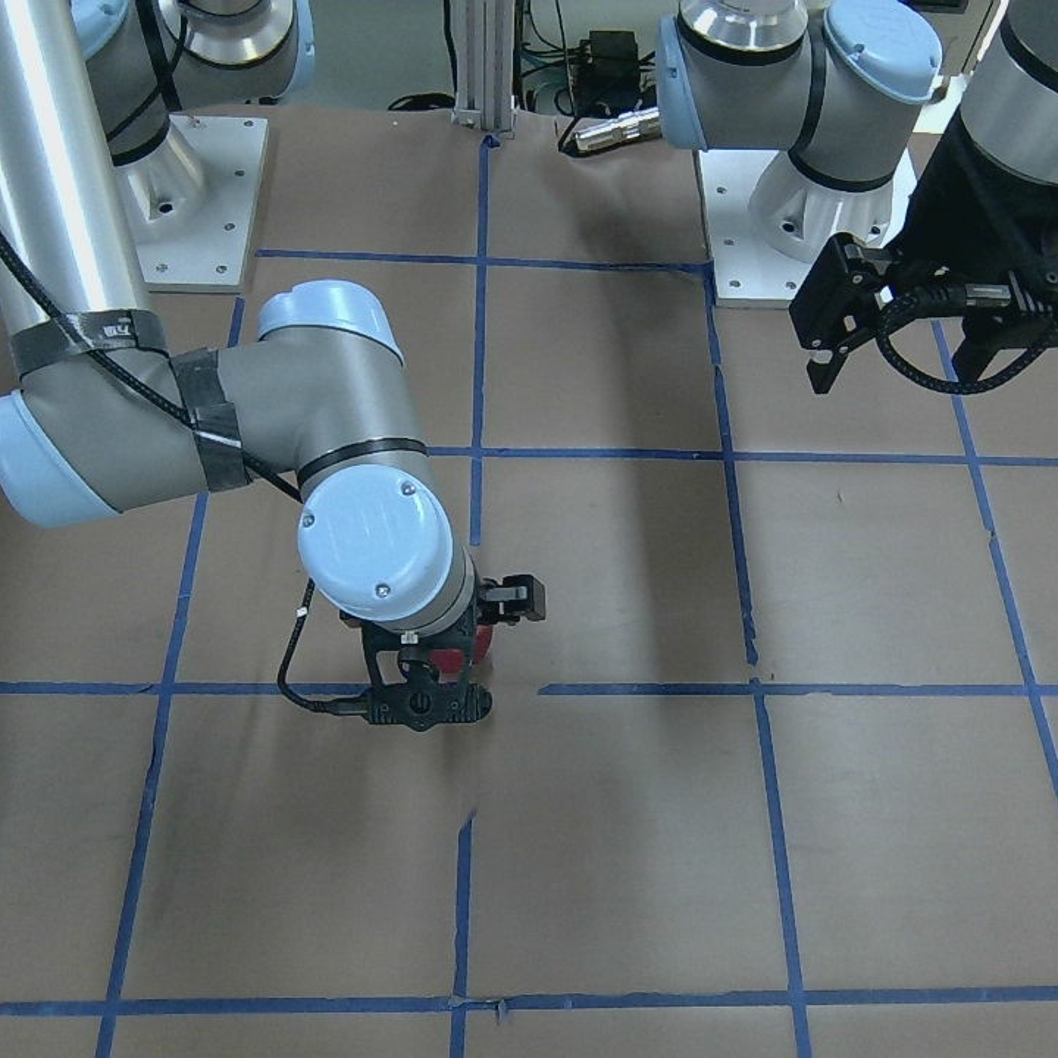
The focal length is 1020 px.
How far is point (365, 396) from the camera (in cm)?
56.3
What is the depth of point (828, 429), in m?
1.000
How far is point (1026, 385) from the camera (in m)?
1.042
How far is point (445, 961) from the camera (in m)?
0.746
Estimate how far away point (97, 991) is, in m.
0.727
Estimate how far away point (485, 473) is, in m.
0.957
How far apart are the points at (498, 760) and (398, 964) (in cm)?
16.9
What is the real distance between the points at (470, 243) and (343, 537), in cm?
65.8
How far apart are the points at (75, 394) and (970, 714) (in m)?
0.720
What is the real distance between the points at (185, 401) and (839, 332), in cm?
35.1
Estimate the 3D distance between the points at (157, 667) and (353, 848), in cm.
22.8
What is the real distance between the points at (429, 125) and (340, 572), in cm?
82.9
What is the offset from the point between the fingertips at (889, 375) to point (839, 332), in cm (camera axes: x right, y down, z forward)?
-4.5, -1.4, -5.6
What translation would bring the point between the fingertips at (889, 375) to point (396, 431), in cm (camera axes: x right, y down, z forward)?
-28.5, 3.6, -3.5
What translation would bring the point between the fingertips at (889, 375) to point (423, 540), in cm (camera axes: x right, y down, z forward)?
-26.4, 9.7, -7.9
